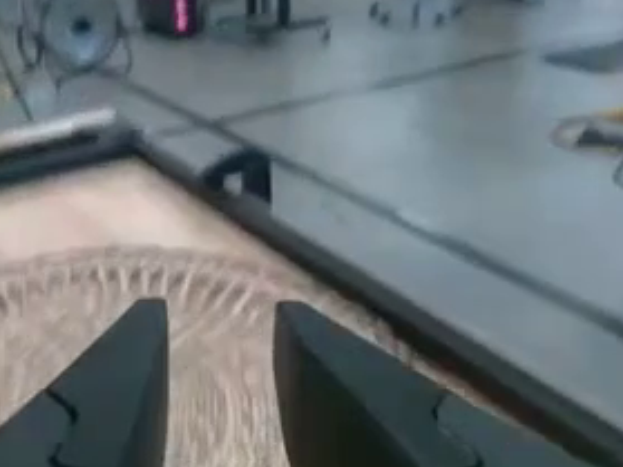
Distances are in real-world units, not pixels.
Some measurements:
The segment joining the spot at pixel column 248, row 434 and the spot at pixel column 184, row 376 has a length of 6.3 cm.
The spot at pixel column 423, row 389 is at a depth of 8.0 cm.
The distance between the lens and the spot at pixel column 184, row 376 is 43.5 cm.
